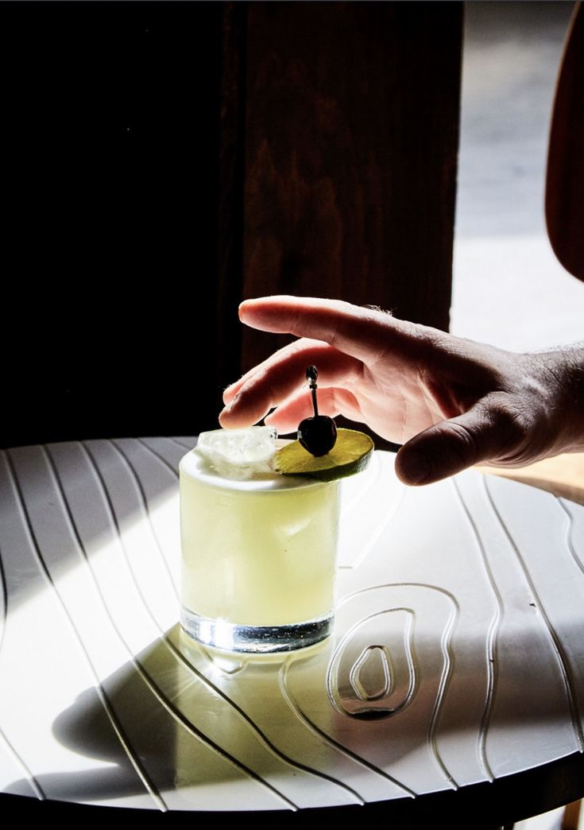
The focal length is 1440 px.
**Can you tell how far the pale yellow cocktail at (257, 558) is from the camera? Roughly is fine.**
74 centimeters

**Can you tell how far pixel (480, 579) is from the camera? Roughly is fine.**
83 centimeters

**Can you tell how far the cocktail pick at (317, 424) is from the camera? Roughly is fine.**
76 centimeters

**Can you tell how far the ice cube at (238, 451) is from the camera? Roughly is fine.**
78 centimeters

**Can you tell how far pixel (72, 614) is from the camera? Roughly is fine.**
78 centimeters

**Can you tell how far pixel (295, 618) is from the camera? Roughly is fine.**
75 centimeters

